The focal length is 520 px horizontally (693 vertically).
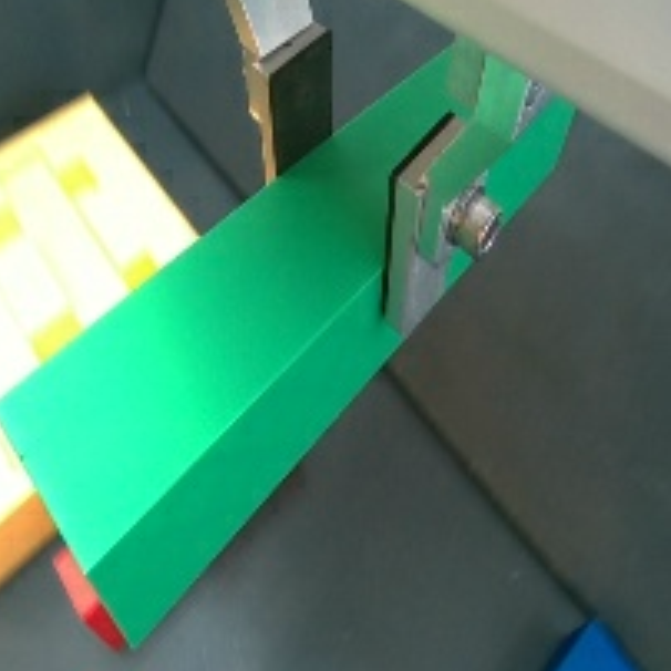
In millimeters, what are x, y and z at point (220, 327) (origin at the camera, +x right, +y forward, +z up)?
(-30, 135, 2)

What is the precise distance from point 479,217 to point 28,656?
33.9 cm

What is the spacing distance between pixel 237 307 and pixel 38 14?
45.2 cm

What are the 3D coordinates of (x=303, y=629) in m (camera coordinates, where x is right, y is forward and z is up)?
(-0.021, 0.334, -0.144)

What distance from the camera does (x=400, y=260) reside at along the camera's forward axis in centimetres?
14.0

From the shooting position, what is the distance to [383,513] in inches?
14.70

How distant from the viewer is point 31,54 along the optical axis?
47.0 cm

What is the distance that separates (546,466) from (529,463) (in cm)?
1.1

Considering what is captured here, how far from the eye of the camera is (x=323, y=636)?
33.3cm

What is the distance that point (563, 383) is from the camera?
13.92 inches

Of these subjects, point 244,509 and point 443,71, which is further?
point 443,71

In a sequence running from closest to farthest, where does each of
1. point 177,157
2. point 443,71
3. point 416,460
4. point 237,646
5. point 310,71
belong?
point 310,71, point 443,71, point 237,646, point 416,460, point 177,157

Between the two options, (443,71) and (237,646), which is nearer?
(443,71)

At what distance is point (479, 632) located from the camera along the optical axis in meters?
0.343

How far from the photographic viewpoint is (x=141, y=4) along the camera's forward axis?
0.527 meters

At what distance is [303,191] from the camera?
0.542ft

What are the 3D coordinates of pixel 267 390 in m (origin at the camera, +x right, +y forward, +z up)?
(-0.017, 0.126, -0.010)

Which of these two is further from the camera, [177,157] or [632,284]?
[177,157]

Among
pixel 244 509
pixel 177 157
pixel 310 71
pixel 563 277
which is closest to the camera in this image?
pixel 244 509

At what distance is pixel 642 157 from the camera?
32.7 centimetres

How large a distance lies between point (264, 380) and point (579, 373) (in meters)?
0.286

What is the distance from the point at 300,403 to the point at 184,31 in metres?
0.474

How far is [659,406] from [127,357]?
323 millimetres
